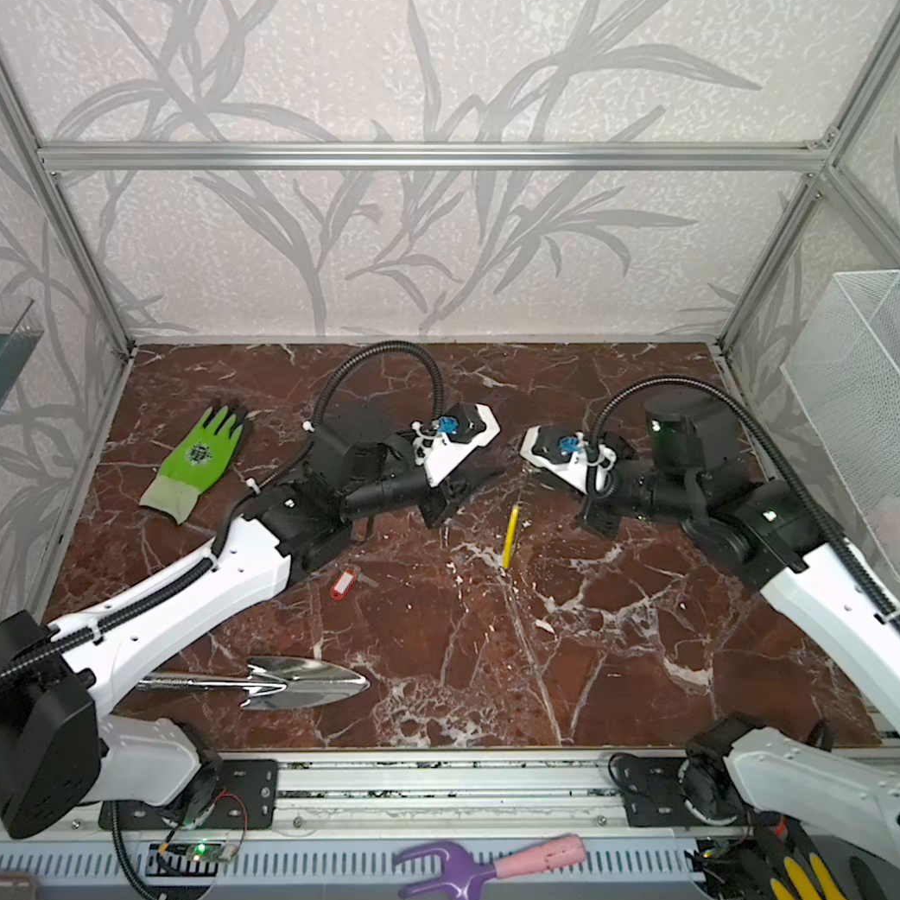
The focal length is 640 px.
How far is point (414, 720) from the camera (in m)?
0.812
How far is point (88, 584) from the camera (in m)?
0.928
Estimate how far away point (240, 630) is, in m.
0.884
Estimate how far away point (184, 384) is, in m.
1.175
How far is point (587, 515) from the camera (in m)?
0.624
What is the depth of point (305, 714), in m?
0.815
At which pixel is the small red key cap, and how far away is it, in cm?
(348, 579), 92.6 cm
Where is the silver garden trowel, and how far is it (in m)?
(268, 683), 0.837 m
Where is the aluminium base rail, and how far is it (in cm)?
(356, 795), 76.6 cm
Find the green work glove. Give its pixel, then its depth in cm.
(199, 460), 104.8 cm
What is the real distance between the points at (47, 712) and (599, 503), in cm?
49.2
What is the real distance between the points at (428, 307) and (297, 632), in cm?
64.0
